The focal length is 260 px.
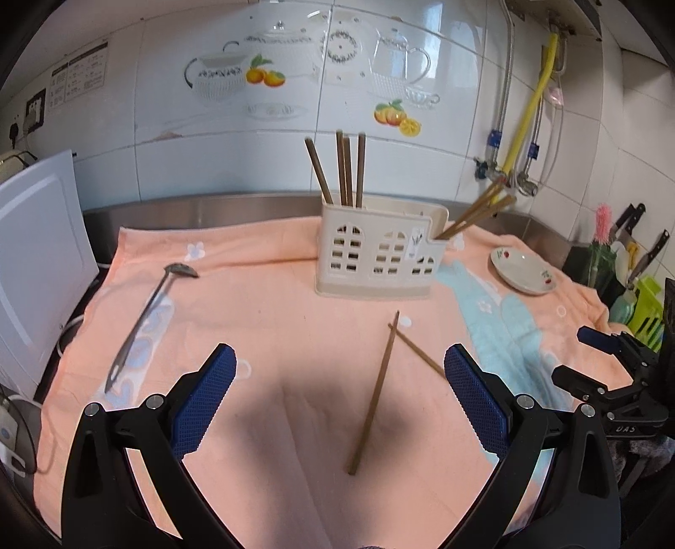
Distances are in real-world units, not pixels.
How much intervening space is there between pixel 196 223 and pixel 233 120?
0.187 m

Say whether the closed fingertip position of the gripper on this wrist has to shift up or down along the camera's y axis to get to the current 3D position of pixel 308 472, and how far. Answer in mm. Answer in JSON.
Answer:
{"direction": "down", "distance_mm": 142}

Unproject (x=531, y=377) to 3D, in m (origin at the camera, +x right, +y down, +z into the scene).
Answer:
(0.280, 0.153, 0.280)

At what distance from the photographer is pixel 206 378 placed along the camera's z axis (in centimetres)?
8.0

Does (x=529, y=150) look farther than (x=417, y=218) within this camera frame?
Yes

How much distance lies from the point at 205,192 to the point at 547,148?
868mm

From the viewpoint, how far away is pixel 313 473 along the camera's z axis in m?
0.180

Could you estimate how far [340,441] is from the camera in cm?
21.1

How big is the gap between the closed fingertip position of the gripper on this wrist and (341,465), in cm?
15.2

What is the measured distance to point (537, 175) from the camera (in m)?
0.550

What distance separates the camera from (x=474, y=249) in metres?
0.569

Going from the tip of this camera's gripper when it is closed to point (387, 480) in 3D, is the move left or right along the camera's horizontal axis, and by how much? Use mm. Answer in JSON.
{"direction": "right", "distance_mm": 44}

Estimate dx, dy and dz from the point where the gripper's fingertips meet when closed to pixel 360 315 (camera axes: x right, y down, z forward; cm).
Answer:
(3.0, 2.5, 23.6)

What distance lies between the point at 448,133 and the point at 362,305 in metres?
0.387

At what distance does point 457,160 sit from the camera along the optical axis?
0.483m

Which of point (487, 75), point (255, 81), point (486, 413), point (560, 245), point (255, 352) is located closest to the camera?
point (486, 413)

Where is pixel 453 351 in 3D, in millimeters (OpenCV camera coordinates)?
(49, 34, 101)

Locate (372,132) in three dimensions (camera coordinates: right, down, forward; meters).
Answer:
(0.058, -0.251, 0.415)

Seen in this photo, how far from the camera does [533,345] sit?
0.333m

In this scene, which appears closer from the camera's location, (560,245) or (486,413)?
(486,413)

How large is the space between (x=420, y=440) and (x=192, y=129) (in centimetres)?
53.3

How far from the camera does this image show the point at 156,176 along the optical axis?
35.2cm

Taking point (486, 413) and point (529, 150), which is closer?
point (486, 413)

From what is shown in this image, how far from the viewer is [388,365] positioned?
11.66 inches

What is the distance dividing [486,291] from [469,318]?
0.115 meters

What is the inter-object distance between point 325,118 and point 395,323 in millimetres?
347

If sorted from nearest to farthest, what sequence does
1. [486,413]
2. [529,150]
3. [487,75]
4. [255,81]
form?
[486,413]
[255,81]
[487,75]
[529,150]
